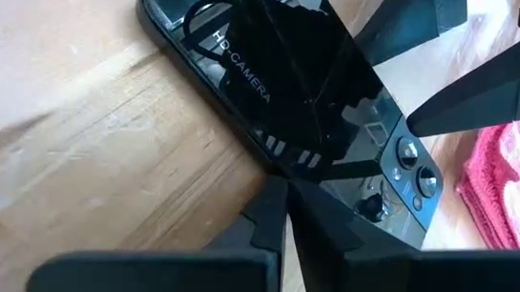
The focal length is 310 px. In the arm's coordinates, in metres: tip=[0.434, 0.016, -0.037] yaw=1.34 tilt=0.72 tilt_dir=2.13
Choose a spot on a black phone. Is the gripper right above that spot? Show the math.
Black phone: pixel (242, 20)
Spot straight below the gripper: (284, 190)
Offset right in the image ≈ -0.021 m
Offset up in the image ≈ 0.058 m
Image right, in the arm's axes = (cos(yaw), sin(yaw)) = (cos(1.34), sin(1.34)) = (0.229, 0.973)
Image up, in the arm's axes = (-sin(yaw), cos(yaw)) = (-0.973, 0.229)
Move = offset right * image right + offset up * image up = -0.021 * (0.229, 0.973) + 0.058 * (-0.973, 0.229) = (-0.061, -0.007) m
Goal = tip + move = (0.434, 0.016) + (-0.061, -0.007) = (0.373, 0.009) m
Length of the move = sqrt((-0.061)^2 + (-0.007)^2) = 0.061 m
Lined up (within 0.02 m)? 0.061 >= 0.02, so no
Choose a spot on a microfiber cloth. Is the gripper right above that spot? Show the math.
Microfiber cloth: pixel (511, 186)
Spot straight below the gripper: (284, 190)
Offset right in the image ≈ 0.167 m
Offset up in the image ≈ -0.002 m
Image right, in the arm's axes = (cos(yaw), sin(yaw)) = (cos(1.34), sin(1.34)) = (0.229, 0.973)
Image up, in the arm's axes = (-sin(yaw), cos(yaw)) = (-0.973, 0.229)
Move = offset right * image right + offset up * image up = 0.167 * (0.229, 0.973) + (-0.002) * (-0.973, 0.229) = (0.040, 0.162) m
Goal = tip + move = (0.434, 0.016) + (0.040, 0.162) = (0.474, 0.178) m
Length of the move = sqrt(0.040^2 + 0.162^2) = 0.167 m
Lined up (within 0.02 m)? 0.167 >= 0.02, so no
